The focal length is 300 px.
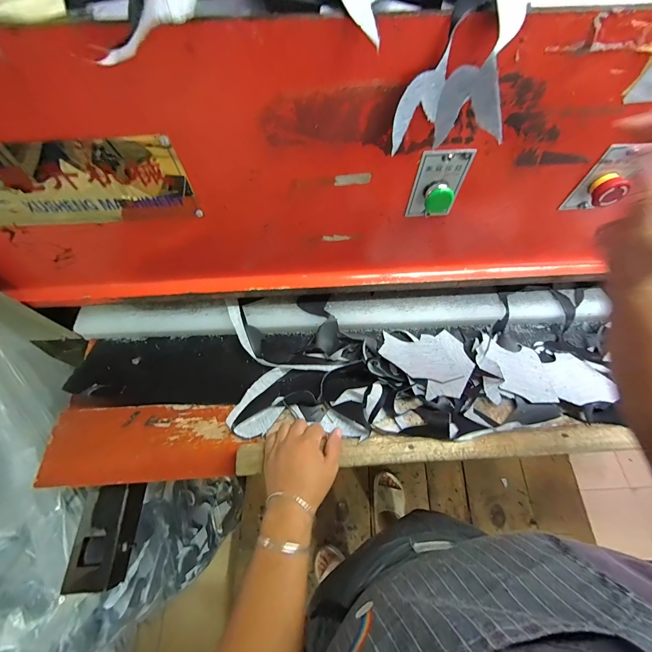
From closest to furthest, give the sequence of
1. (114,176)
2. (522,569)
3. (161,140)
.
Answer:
(522,569), (161,140), (114,176)

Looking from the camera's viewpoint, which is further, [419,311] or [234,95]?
[419,311]

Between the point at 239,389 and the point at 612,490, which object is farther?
the point at 612,490

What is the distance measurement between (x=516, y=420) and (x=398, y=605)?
0.368 metres

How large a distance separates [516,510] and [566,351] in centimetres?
96.3

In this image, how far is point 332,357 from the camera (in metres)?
0.512

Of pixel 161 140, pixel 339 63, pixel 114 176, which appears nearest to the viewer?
pixel 339 63

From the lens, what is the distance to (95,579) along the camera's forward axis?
1.337 ft

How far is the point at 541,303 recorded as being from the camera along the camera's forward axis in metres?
0.557

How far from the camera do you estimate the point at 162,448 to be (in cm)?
45.9

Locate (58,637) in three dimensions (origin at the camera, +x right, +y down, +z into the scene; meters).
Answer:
(-0.460, 0.537, 0.509)

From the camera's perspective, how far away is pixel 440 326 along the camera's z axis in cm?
56.2

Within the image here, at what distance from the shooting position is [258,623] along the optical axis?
0.289 meters

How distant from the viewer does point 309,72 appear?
0.257 metres

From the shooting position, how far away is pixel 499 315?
0.540 metres

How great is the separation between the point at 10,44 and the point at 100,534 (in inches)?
22.33

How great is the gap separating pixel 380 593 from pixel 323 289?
1.308 ft

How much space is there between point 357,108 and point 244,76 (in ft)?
0.346

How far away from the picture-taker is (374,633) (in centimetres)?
20.4

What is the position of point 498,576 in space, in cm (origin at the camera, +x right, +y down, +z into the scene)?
(12.9, 18.7, 22.1)

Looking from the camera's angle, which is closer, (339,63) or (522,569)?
(522,569)

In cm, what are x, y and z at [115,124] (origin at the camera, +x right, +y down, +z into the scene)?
(-19.9, -19.1, 28.0)

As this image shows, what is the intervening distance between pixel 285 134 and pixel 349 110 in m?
0.067
